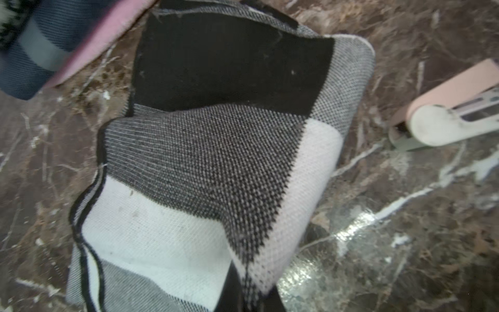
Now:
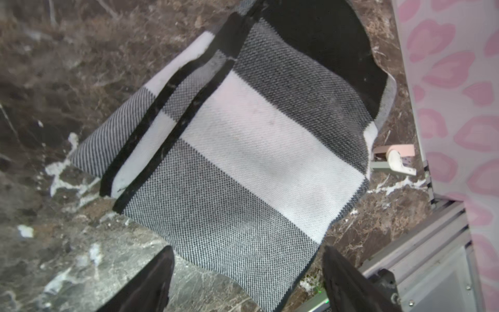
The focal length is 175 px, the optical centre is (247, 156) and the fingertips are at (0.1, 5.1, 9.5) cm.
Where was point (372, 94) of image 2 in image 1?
[309, 81]
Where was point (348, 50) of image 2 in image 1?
[237, 60]
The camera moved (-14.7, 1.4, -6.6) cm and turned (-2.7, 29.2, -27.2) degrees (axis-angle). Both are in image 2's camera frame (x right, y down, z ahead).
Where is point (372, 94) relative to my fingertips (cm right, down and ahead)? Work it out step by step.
In image 1: (309, 81)
Lens distortion: small
With the camera's turn undone = (309, 81) rotated by (2.7, -29.2, 27.2) degrees = (248, 92)
Shift in x = 248 − 372 = -124 px
Pixels from centre = 248 − 247 = 1 px
Depth = (focal length × move right − pixels from centre × move ahead) / shift = (175 × (-14.7) − 1 × (-6.6)) / (-124) = (-2572.5 − (-6.6)) / (-124) = -2565.9 / (-124) = 20.7 cm
Right of the camera ≈ 14.8 cm
Down from the camera ≈ -6.8 cm
Offset = (right, down, depth) − fingertips = (14.8, -6.8, 20.7) − (0.1, 5.1, 9.5) = (14.7, -11.9, 11.2) cm
If I closed now, would that point be between the fingertips? no
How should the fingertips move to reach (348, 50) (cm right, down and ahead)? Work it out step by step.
In image 1: (237, 60)
Lens distortion: small
With the camera's turn undone = (237, 60) rotated by (2.7, -29.2, 27.2) degrees = (196, 23)
Shift in x = 196 − 348 = -152 px
Pixels from centre = 196 − 247 = -51 px
Depth = (focal length × move right − pixels from centre × move ahead) / shift = (175 × (-14.7) − (-51) × (-6.6)) / (-152) = (-2572.5 − 336.6) / (-152) = -2909.1 / (-152) = 19.1 cm
Right of the camera ≈ 11.1 cm
Down from the camera ≈ -10.8 cm
Offset = (right, down, depth) − fingertips = (11.1, -10.8, 19.1) − (0.1, 5.1, 9.5) = (11.0, -15.9, 9.6) cm
If I closed now, would that point be between the fingertips? no
